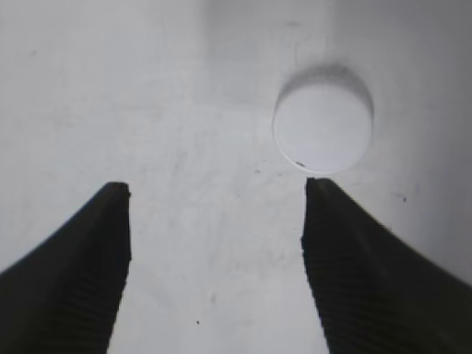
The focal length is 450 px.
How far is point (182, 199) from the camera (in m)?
0.217
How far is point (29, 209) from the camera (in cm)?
24.5
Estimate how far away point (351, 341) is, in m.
0.087
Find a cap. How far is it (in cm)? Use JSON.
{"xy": [324, 121], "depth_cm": 18.1}
